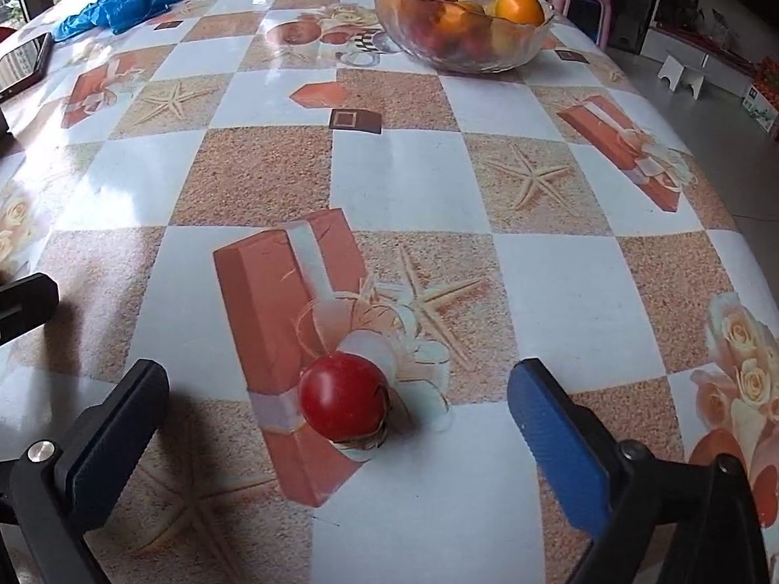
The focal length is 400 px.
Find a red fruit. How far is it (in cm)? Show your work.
Position in the image: (341, 387)
Opposite edges: (299, 405), (386, 387)
Apparent span = √((386 - 299)² + (405 - 387)²) = 89 px
Real span ≈ 2.2 cm
Distance = focal length × real span / apparent span = 400 × 2.2 / 89 = 9.9 cm
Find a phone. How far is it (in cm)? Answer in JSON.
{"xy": [23, 66], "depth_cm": 28.2}
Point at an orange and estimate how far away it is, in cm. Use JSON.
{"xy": [516, 4], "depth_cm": 20.5}
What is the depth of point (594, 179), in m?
0.171
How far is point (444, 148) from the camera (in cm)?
18.2
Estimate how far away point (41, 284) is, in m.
0.117
